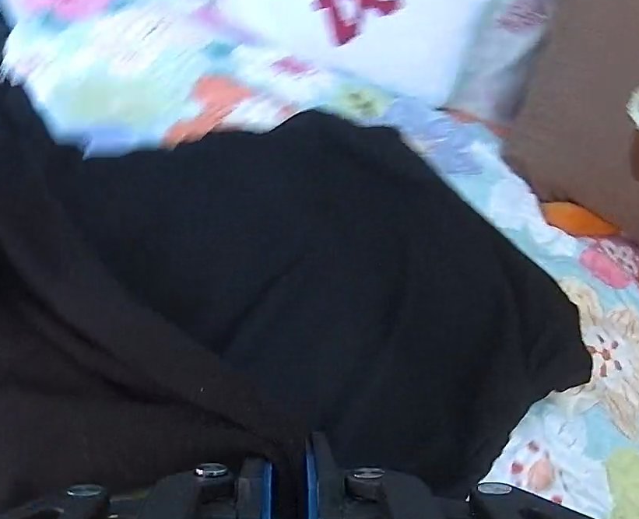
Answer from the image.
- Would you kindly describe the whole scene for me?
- A piece of black cloth, possibly a garment, is spread over a colorful floral-patterned cover, with the gripper's dark jaws at the bottom edge. Behind it are a white item with a red design and a brown cushion, with a bit of something orange showing beside the cushion.
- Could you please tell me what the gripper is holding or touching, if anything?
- The gripper appears to be pinching a fold of black fabric between its jaws.
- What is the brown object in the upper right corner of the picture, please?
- It looks like a brown cushion.
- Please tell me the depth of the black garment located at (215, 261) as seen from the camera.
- 34.8 cm
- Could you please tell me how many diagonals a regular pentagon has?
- A regular pentagon has five diagonals.
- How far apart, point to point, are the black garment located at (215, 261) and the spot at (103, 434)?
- 17.9 cm
